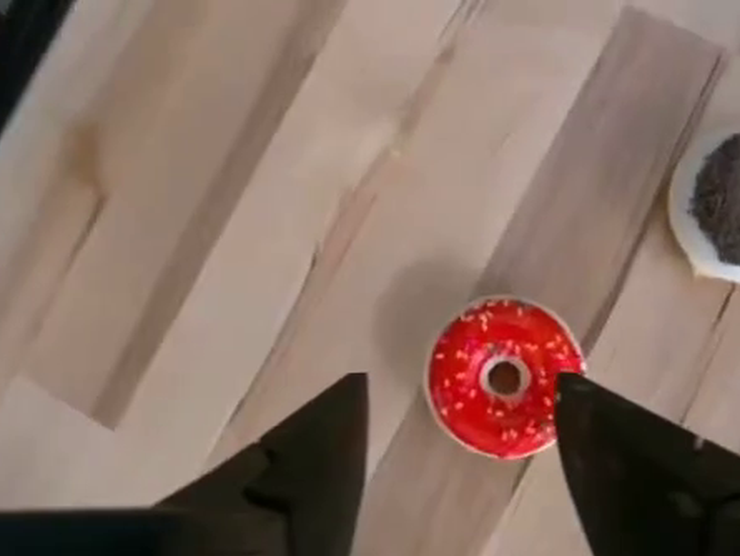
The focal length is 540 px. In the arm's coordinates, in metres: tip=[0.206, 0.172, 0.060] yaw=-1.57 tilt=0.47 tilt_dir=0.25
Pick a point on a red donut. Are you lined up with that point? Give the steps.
Red donut: pixel (504, 378)
Spot straight below the gripper: (470, 378)
Gap right in the picture ≈ 0.011 m
Gap up in the picture ≈ 0.000 m
Picture right, in the arm's axes = (cos(yaw), sin(yaw)) = (cos(-1.57), sin(-1.57)) = (0.001, -1.000)
Picture up, in the arm's axes = (-sin(yaw), cos(yaw)) = (1.000, 0.001)
Move = gap right * picture right + gap up * picture up = 0.011 * (0.001, -1.000) + 0.000 * (1.000, 0.001) = (0.000, -0.011) m
Target = tip + move = (0.206, 0.172) + (0.000, -0.011) = (0.206, 0.161) m
Length of the move = sqrt(0.000^2 + (-0.011)^2) = 0.011 m
Lined up (within 0.02 m)? 0.011 < 0.02, so yes
